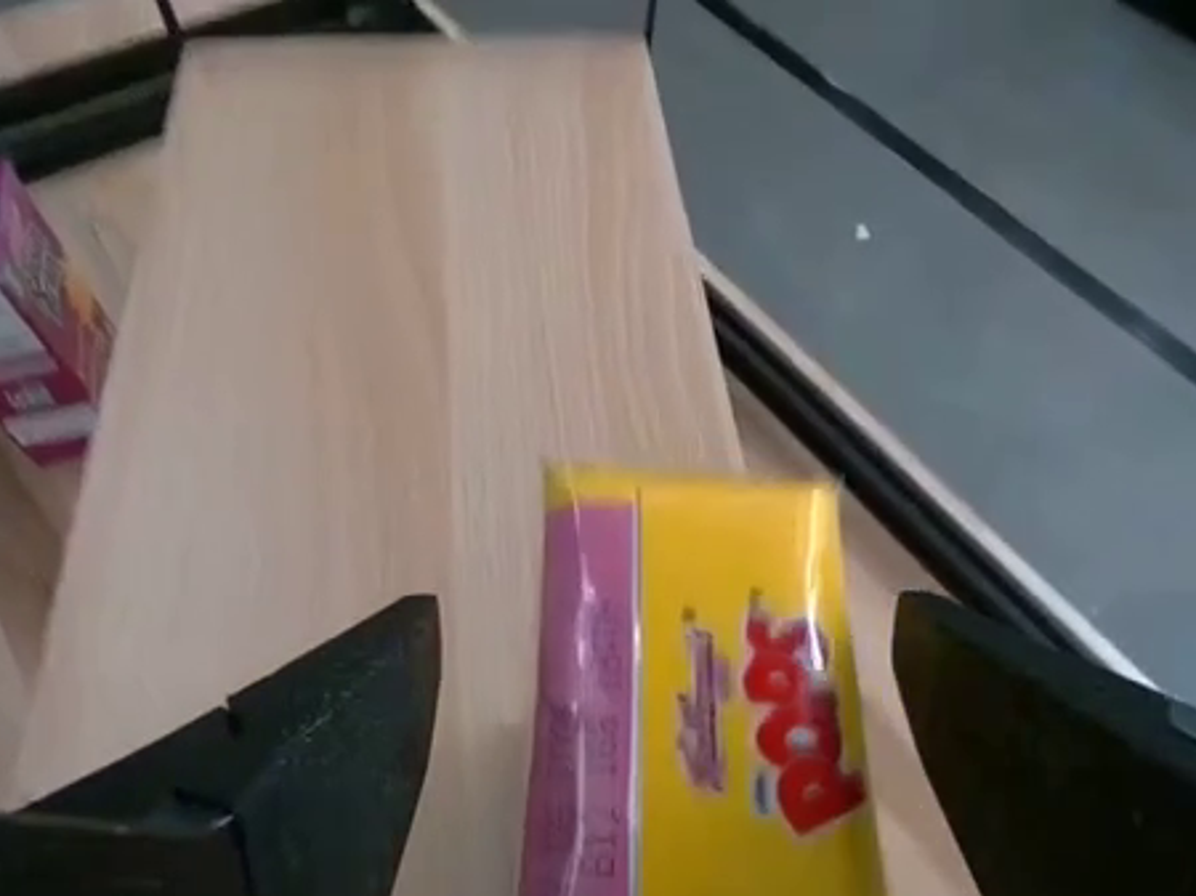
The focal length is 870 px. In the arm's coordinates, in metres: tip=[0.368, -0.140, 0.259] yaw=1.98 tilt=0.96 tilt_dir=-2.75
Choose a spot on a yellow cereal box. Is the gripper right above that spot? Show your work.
Yellow cereal box: pixel (700, 854)
Where the gripper would land: (681, 625)
Error right in the image ≈ 0.001 m
Error up in the image ≈ -0.027 m
Image right, in the arm's axes = (cos(yaw), sin(yaw)) = (cos(1.98), sin(1.98)) = (-0.398, 0.917)
Image up, in the arm's axes = (-sin(yaw), cos(yaw)) = (-0.917, -0.398)
Move = error right * image right + error up * image up = 0.001 * (-0.398, 0.917) + (-0.027) * (-0.917, -0.398) = (0.024, 0.012) m
Goal = tip + move = (0.368, -0.140) + (0.024, 0.012) = (0.392, -0.128) m
Distance to move = sqrt(0.024^2 + 0.012^2) = 0.027 m
Lined up (within 0.02 m)? 0.027 >= 0.02, so no
